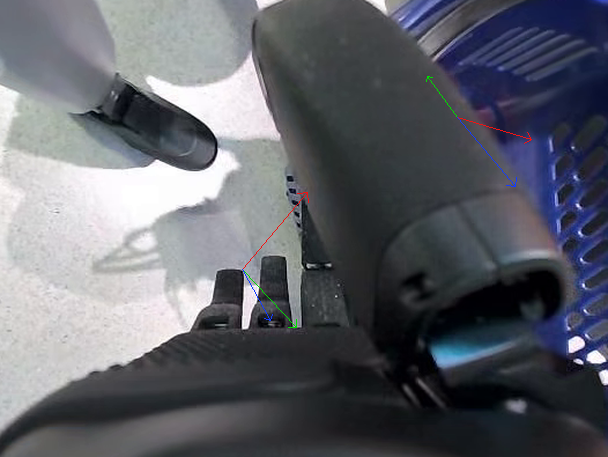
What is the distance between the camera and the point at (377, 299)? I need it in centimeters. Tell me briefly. The depth is 6.1 cm.
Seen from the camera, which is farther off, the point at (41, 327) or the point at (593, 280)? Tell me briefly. The point at (41, 327) is the more distant one.
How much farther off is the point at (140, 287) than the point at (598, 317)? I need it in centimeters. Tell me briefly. Depth difference is 12.3 cm.
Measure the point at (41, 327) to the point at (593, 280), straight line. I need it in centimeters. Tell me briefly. The distance is about 62.1 cm.
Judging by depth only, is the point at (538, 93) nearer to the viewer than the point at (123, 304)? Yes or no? yes
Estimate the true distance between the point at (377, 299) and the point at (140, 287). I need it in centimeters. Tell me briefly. approx 46.8 cm
